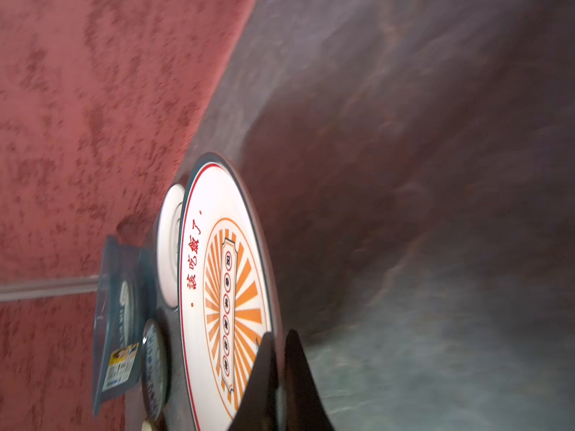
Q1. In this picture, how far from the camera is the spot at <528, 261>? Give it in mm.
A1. Approximately 94 mm.

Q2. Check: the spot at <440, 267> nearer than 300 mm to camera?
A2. Yes.

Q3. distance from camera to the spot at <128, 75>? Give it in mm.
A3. Depth: 299 mm.

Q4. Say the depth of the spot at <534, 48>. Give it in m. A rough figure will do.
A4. 0.09 m or so.

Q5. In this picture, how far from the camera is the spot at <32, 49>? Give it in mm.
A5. Depth: 244 mm.

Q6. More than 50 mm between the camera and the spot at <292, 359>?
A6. Yes.

